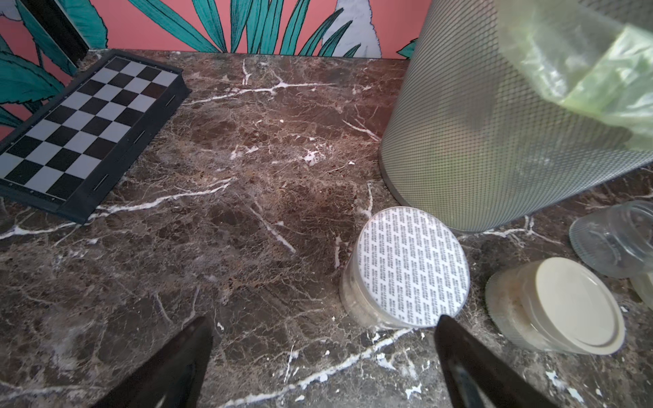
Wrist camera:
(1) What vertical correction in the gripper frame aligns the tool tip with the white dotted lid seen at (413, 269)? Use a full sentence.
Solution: The up/down move of the end effector in its own frame that lines it up with the white dotted lid seen at (413, 269) is 29mm down.
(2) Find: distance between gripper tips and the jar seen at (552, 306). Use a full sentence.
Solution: Distance from the claw tips to the jar seen at (552, 306) is estimated at 241mm.
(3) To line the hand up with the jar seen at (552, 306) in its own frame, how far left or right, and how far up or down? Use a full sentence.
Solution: To center the jar seen at (552, 306) on the tool axis, the gripper moves 210mm right and 88mm down.
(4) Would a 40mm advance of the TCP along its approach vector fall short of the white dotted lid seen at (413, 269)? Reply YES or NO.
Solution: YES
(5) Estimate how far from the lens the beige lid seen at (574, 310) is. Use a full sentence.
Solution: The estimated depth of the beige lid seen at (574, 310) from the camera is 207mm.
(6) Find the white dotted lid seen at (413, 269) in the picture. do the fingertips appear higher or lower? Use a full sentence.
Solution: The fingertips are lower in the picture.
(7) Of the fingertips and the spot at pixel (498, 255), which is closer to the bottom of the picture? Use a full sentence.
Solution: The fingertips are closer to the bottom edge than the spot at pixel (498, 255).
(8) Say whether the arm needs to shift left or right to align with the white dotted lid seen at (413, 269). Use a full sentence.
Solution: In the photo, the white dotted lid seen at (413, 269) is found to the right of the gripper.
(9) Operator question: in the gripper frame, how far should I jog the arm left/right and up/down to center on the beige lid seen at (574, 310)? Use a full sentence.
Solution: The in-plane displacement from the gripper axis to the beige lid seen at (574, 310) amounts to 231mm right and 91mm down.
